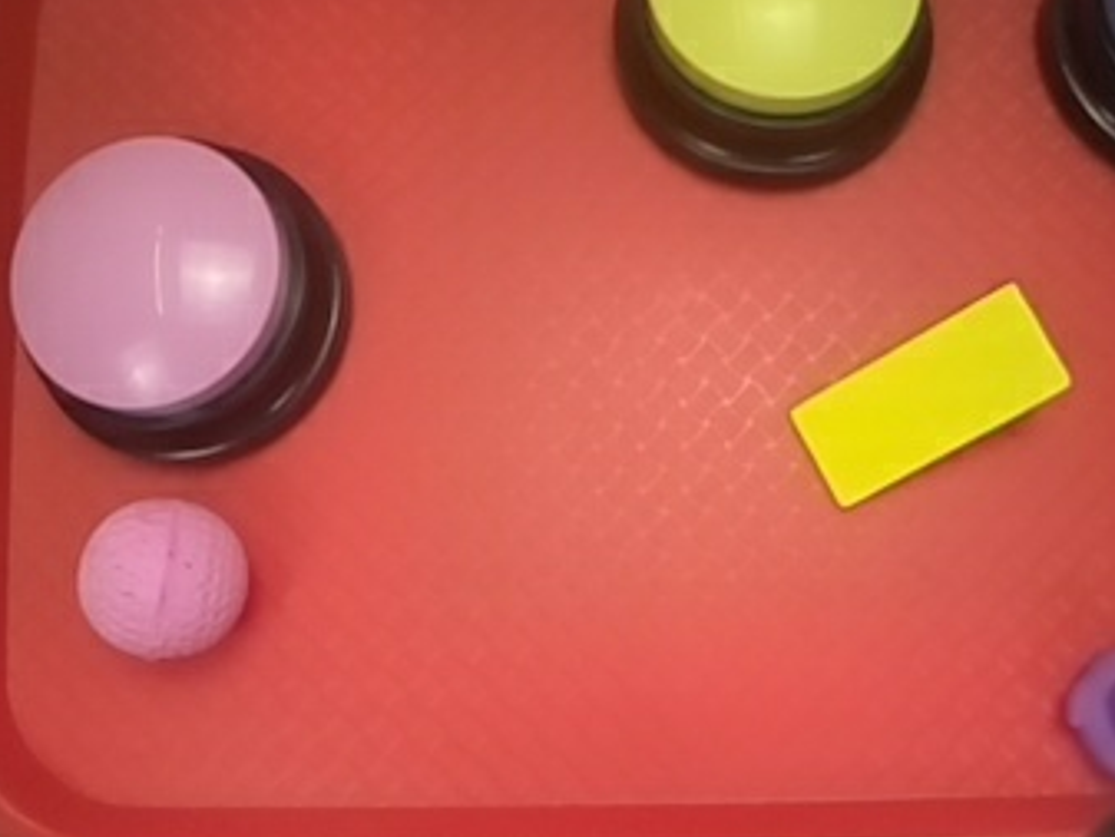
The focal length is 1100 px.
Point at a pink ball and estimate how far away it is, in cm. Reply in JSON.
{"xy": [163, 570], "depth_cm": 26.8}
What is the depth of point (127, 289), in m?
0.271
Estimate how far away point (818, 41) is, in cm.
28.1
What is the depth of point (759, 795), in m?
0.296
